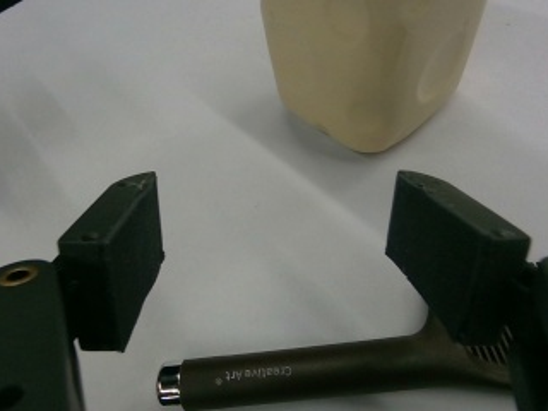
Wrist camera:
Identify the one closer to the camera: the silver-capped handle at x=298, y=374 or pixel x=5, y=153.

The silver-capped handle at x=298, y=374 sits closer.

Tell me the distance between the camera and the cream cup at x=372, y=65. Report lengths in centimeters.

It's 15.1 centimeters away.

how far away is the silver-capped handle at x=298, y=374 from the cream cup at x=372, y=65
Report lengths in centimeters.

Somewhere around 12.2 centimeters.

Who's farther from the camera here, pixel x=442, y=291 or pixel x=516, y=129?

It would be pixel x=516, y=129.

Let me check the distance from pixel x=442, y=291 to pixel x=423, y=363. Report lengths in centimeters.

About 6.5 centimeters, straight-line.

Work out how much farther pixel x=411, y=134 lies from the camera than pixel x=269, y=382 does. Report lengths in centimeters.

I'd say 7.5 centimeters.

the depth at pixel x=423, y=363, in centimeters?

13.7 centimeters, roughly.

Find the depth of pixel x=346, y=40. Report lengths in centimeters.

Its depth is about 14.6 centimeters.

